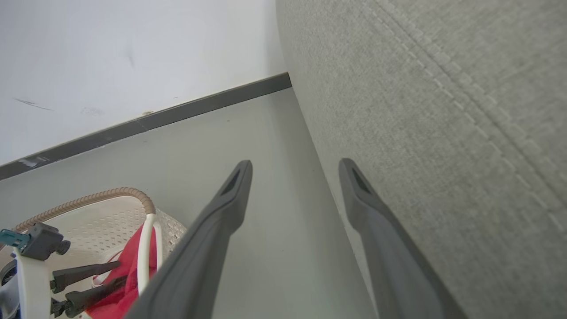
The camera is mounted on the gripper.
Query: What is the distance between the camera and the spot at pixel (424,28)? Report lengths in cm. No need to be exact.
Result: 9 cm
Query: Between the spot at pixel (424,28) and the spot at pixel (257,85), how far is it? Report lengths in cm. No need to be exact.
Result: 45 cm
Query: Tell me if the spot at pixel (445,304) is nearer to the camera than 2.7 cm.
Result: nope
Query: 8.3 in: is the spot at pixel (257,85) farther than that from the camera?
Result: yep
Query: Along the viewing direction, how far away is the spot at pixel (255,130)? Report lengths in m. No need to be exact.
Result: 0.49 m
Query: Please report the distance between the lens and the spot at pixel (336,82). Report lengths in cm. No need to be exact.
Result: 15 cm
